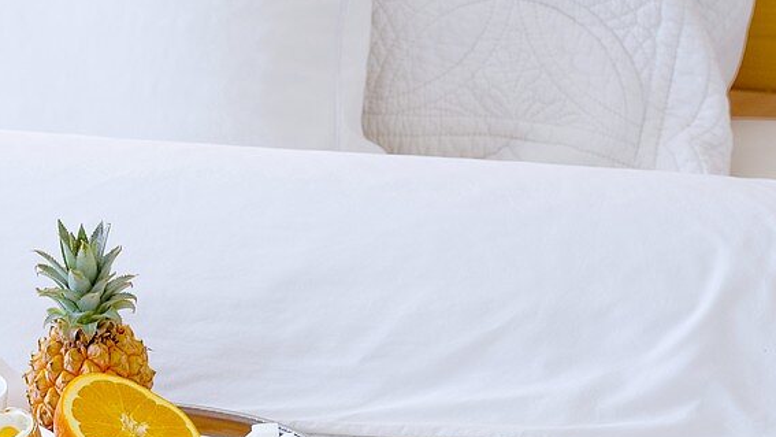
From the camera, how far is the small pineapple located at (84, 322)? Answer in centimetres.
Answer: 156.5 cm
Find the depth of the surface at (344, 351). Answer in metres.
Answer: 1.643 m
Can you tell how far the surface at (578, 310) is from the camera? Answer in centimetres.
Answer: 162.6 cm
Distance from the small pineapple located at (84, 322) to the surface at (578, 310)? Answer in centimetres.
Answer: 33.8 cm
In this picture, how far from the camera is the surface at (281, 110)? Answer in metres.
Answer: 2.024 m
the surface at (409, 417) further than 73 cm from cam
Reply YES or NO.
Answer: YES
